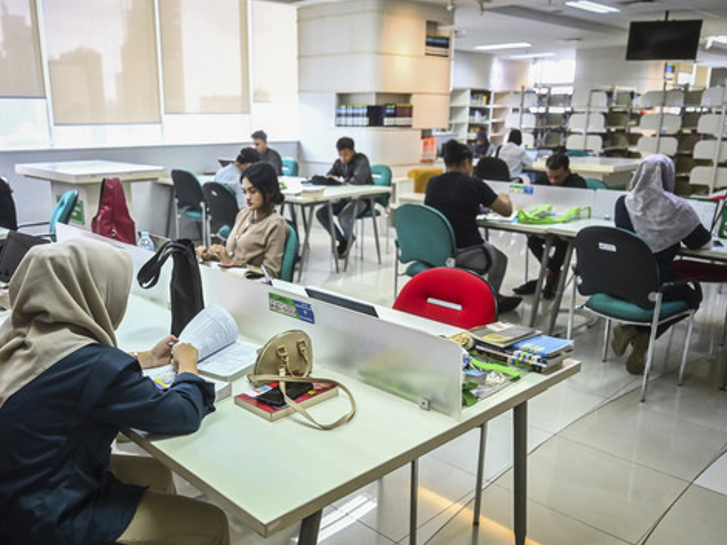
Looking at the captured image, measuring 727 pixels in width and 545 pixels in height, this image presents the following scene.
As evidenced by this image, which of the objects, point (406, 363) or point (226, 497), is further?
point (406, 363)

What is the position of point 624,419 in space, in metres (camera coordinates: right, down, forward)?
(1.30, 0.74, 3.28)

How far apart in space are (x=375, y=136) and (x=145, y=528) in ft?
22.9

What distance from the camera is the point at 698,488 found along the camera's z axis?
2685mm

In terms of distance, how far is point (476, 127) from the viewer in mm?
14352

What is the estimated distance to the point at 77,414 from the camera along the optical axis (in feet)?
4.26

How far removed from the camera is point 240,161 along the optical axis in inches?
223

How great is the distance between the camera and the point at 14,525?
1258mm

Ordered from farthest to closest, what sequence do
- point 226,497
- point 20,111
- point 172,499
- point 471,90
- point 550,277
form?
1. point 471,90
2. point 20,111
3. point 550,277
4. point 172,499
5. point 226,497

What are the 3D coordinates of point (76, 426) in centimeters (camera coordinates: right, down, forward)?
(-61, 33, 131)

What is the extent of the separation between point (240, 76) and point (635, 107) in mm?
6853

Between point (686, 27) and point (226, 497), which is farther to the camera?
point (686, 27)

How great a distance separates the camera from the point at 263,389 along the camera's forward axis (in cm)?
175

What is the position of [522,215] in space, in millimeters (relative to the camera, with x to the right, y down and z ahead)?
(1129, -406, 4661)

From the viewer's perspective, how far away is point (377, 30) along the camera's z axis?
7.69 meters

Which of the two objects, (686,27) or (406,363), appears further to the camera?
(686,27)

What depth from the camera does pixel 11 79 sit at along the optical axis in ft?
20.5

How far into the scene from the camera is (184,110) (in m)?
7.76

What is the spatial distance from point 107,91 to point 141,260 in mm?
5148

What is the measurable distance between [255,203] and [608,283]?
197 cm

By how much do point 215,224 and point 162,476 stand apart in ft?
12.7

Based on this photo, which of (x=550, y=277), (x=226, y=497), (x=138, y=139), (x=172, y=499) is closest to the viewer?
(x=226, y=497)

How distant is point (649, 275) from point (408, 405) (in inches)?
84.4
